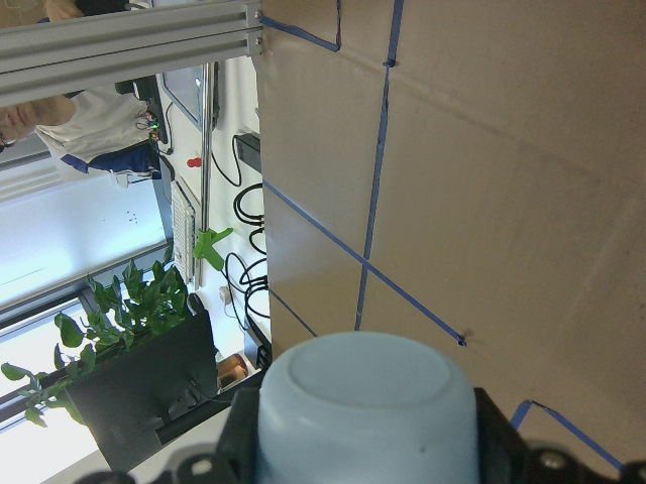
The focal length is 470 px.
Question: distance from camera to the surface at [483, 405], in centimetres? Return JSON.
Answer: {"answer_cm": 13.7}

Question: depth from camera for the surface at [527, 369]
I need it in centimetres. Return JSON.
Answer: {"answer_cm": 45.4}

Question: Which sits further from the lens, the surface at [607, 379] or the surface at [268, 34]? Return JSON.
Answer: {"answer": "surface at [268, 34]"}

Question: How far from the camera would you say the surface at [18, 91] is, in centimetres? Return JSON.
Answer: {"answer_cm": 43.6}

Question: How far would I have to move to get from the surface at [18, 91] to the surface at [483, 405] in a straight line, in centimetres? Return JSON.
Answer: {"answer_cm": 48.6}

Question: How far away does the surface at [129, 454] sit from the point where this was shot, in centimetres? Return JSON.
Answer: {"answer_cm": 114.8}

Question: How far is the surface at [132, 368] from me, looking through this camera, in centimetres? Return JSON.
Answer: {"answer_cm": 99.2}

